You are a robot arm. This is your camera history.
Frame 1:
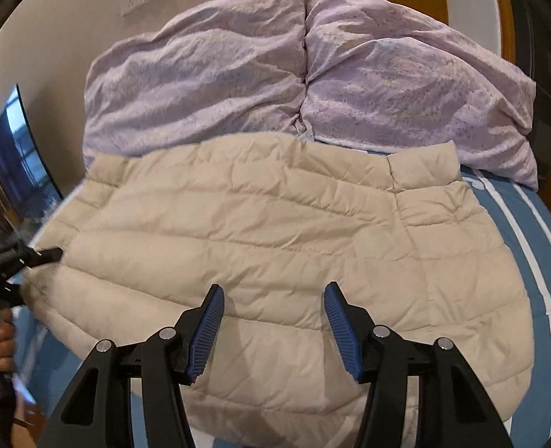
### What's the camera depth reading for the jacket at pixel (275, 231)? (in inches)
6.1 inches.

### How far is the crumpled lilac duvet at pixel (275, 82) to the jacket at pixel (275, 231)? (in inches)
13.8 inches.

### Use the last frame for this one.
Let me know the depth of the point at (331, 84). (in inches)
13.7 inches.

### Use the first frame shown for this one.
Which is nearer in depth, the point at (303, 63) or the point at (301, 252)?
The point at (301, 252).

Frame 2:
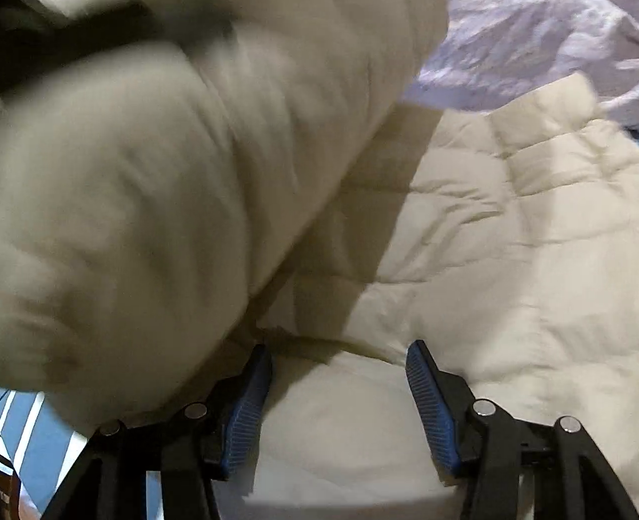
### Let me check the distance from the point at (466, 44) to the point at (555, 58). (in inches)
4.5 inches.

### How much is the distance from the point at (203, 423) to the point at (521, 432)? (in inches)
3.4 inches.

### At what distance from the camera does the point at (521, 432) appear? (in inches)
2.4 inches.

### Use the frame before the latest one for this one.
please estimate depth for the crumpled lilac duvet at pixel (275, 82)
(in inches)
14.8 inches.

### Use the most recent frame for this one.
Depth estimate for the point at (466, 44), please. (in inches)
10.6 inches.

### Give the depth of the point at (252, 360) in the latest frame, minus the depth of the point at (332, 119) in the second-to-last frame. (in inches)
-10.6 inches.

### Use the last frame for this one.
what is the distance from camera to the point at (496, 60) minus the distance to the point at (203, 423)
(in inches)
7.7 inches.

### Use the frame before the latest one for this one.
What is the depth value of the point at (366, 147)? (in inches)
14.6 inches.

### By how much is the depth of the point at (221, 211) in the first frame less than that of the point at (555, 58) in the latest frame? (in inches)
2.3 inches.

